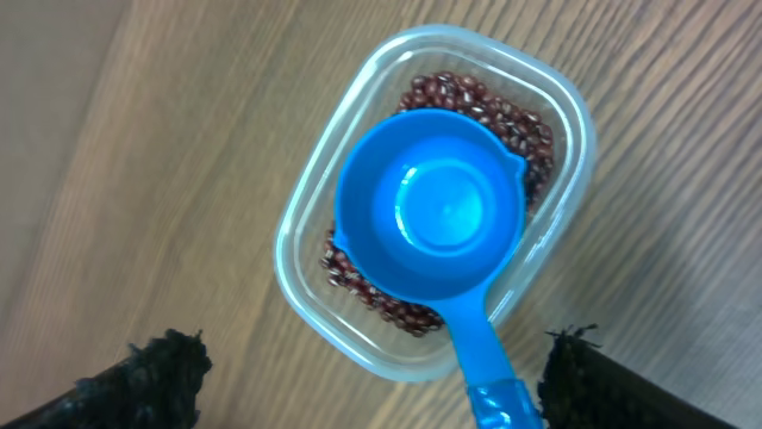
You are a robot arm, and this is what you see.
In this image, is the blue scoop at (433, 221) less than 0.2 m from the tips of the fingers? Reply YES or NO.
YES.
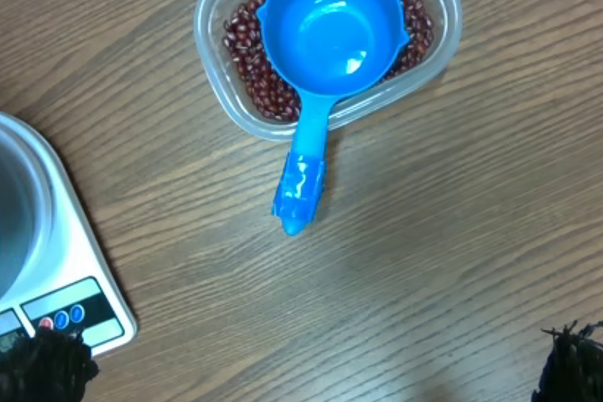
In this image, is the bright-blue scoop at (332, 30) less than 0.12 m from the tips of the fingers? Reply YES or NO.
NO.
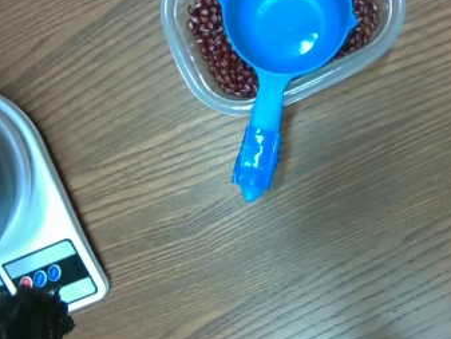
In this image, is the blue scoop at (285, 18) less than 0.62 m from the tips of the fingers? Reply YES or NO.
YES.
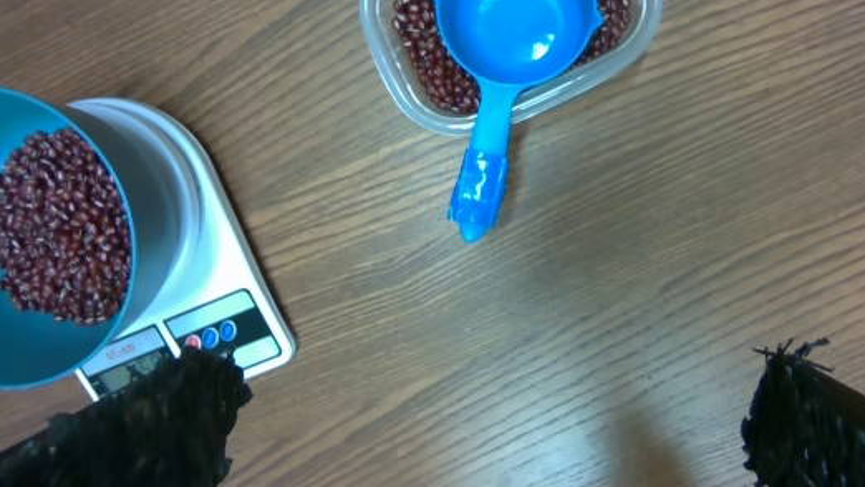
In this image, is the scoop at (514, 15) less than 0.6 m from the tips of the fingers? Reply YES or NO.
YES.
